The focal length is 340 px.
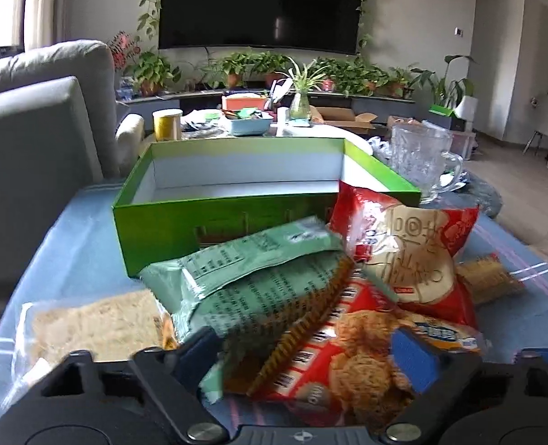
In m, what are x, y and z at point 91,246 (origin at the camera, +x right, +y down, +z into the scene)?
(-0.191, 0.021, 0.319)

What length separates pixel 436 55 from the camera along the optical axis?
2792 millimetres

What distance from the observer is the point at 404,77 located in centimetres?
268.0

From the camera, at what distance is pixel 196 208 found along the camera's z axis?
26.3 cm

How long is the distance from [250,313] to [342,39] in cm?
286.4

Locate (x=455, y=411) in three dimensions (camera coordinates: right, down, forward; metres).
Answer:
(0.043, 0.044, 0.063)

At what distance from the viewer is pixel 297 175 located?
1.564 feet

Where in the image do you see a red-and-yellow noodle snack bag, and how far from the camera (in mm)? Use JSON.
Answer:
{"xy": [348, 358], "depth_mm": 142}

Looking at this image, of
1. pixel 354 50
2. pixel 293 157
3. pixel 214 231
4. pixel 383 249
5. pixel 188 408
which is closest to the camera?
pixel 188 408

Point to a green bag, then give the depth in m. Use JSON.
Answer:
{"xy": [249, 281], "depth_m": 0.166}

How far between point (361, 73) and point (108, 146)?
2.398 meters

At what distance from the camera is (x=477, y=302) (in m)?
0.245

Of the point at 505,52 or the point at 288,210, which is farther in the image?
the point at 505,52

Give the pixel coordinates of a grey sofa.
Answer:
(8, 132)

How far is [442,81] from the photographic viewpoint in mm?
2700

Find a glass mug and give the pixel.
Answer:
(421, 159)

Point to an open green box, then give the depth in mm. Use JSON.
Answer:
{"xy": [213, 222], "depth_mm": 272}

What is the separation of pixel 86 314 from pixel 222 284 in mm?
116

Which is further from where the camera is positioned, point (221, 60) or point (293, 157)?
point (221, 60)

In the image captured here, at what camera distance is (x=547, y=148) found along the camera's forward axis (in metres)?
3.451

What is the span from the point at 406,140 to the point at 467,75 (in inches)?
137.97

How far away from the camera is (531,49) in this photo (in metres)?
2.990
